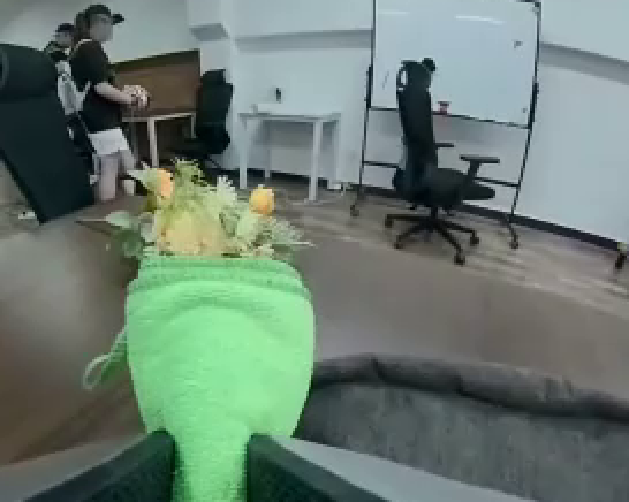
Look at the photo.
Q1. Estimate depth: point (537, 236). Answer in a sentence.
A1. The distance from the camera to point (537, 236) is 275.2 cm.

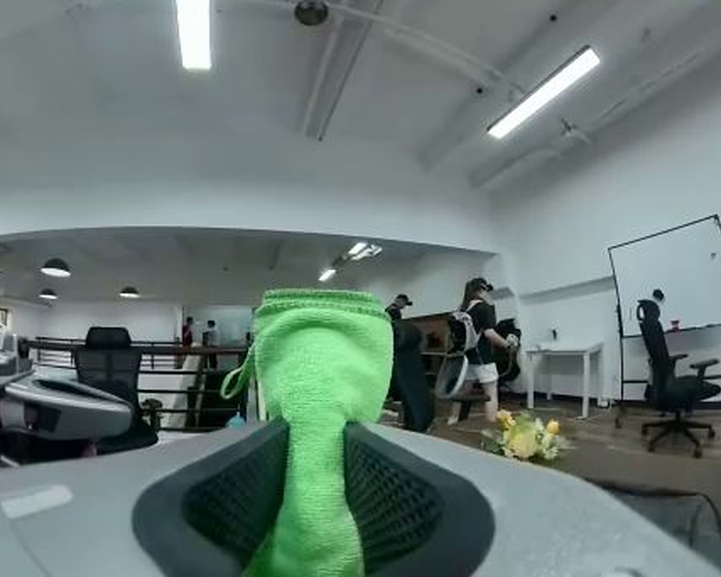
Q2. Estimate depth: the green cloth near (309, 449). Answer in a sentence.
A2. The distance from the camera to the green cloth near (309, 449) is 8.7 cm.

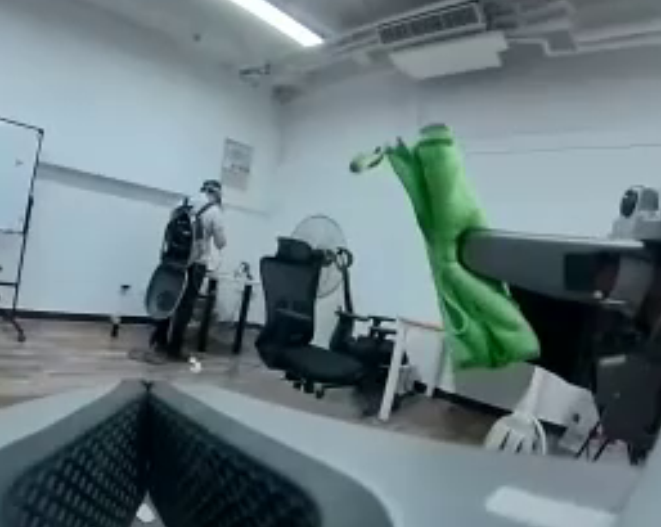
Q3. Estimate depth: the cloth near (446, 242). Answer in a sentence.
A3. The distance from the camera to the cloth near (446, 242) is 24.8 cm.

